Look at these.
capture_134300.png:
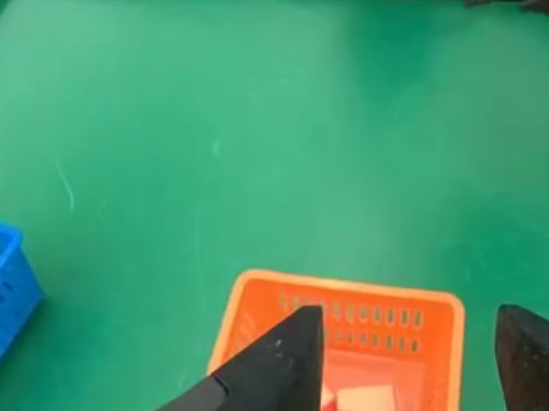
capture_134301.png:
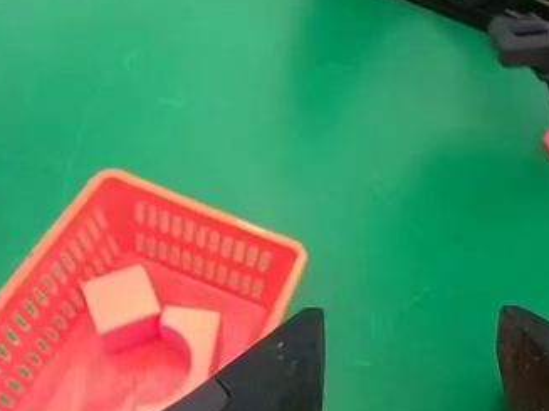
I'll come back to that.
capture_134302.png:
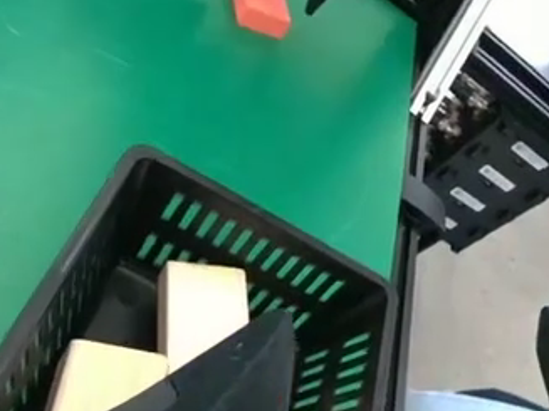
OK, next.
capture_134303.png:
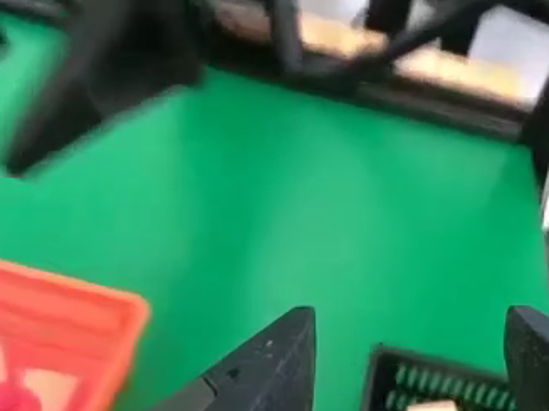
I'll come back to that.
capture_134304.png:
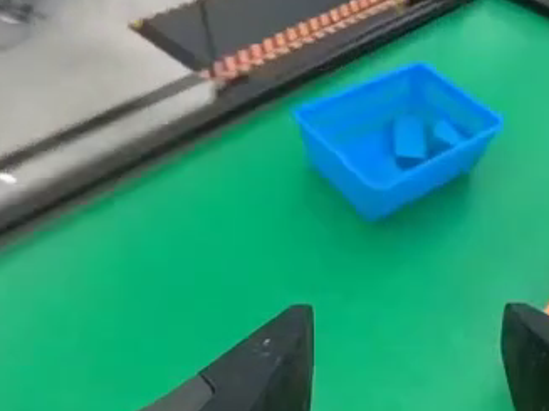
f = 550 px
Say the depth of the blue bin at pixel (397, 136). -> 50.1 centimeters
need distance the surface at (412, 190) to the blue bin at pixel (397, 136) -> 8.6 centimeters
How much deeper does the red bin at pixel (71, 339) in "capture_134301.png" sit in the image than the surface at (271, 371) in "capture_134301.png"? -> 21.6 centimeters
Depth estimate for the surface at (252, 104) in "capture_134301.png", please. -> 40.5 centimeters
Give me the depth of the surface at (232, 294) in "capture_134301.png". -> 31.2 centimeters
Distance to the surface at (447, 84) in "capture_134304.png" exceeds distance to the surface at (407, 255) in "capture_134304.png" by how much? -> 6.5 centimeters
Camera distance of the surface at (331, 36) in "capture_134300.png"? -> 46.8 centimeters
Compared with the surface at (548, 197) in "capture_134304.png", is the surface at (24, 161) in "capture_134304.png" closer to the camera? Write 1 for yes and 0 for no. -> 0
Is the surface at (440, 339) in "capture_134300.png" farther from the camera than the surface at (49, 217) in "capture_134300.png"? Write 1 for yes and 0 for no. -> 0
